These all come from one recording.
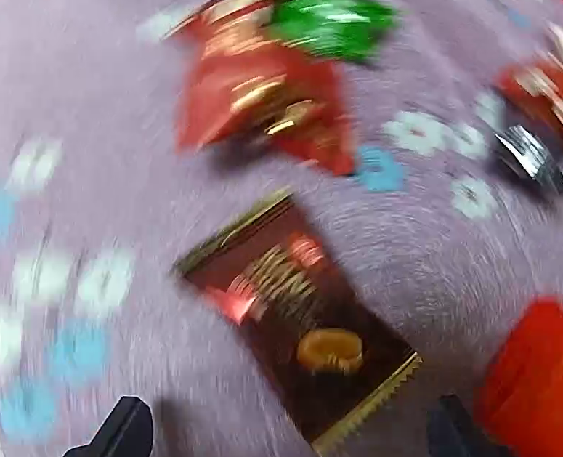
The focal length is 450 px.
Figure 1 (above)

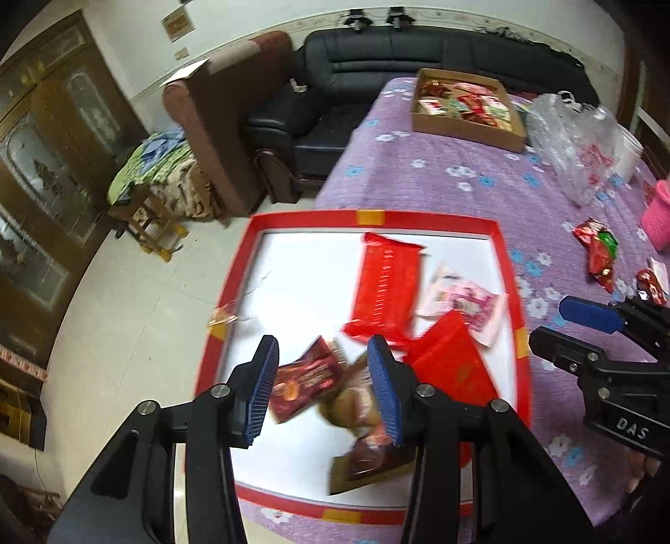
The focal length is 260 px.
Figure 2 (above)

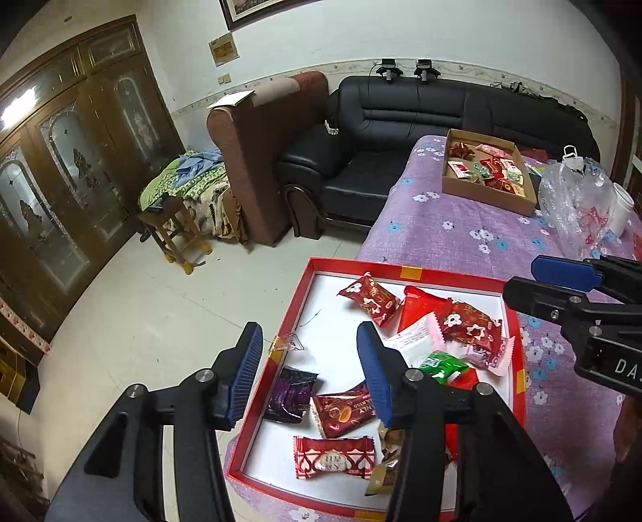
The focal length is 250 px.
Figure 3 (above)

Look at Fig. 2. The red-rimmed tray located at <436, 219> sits 23.1 cm from the camera.
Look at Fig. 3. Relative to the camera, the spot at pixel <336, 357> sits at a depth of 23.8 cm.
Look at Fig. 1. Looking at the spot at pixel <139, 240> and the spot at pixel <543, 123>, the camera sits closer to the spot at pixel <139, 240>.
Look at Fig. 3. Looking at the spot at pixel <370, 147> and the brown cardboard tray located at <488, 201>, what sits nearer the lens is the brown cardboard tray located at <488, 201>.
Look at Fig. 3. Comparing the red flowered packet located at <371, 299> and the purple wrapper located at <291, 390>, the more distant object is the red flowered packet.
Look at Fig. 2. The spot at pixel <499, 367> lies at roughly 16.8 cm from the camera.
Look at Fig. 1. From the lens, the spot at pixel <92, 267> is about 13.3 cm away.
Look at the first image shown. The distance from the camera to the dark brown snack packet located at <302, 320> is 12.9 cm.
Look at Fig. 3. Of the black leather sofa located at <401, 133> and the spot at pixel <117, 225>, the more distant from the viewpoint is the spot at pixel <117, 225>.
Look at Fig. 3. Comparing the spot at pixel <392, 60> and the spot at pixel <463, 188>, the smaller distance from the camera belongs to the spot at pixel <463, 188>.
